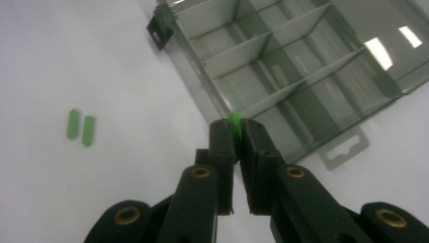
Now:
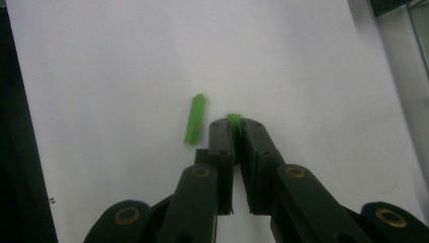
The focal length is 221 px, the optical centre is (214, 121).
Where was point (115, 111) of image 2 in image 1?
[21, 129]
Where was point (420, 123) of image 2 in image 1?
[200, 97]
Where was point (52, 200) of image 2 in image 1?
out of view
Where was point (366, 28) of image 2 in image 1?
[163, 57]
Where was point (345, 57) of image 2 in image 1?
[154, 72]
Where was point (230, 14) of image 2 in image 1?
[87, 63]
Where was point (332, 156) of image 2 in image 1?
[156, 125]
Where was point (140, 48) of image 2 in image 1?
[35, 90]
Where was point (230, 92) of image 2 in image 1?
[92, 104]
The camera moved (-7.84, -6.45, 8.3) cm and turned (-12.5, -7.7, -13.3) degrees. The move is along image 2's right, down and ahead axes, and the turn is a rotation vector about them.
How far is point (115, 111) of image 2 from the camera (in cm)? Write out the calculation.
In image 1: (21, 129)
Lens distortion: small
Without the rotation = (21, 129) rotated by (12.5, 7.7, 13.3) degrees = (71, 43)
Disparity in y = 43 - 111 = -68 px
Pixels from centre = 43 - 121 = -78 px
Depth = (focal length * move down - pixels from centre * move ahead) / disparity = (221 * (-6.45) - (-78) * 8.3) / (-68) = (-1425.45 - (-647.4)) / (-68) = -778.05 / (-68) = 11.4 cm
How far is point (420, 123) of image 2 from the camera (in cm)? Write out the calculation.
In image 1: (200, 97)
Lens distortion: small
Without the rotation = (200, 97) rotated by (12.5, 7.7, 13.3) degrees = (242, 47)
Disparity in x = 242 - 420 = -178 px
Pixels from centre = 242 - 214 = 28 px
Depth = (focal length * move right - pixels from centre * move ahead) / disparity = (221 * (-7.84) - 28 * 8.3) / (-178) = (-1732.64 - 232.4) / (-178) = -1965.04 / (-178) = 11.0 cm
